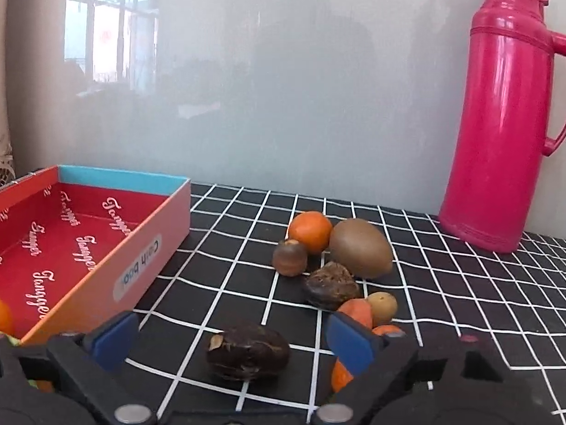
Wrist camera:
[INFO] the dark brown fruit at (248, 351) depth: 168mm
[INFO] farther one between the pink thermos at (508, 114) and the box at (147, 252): the pink thermos
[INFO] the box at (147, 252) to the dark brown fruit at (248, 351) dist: 114mm
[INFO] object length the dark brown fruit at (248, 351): 45mm
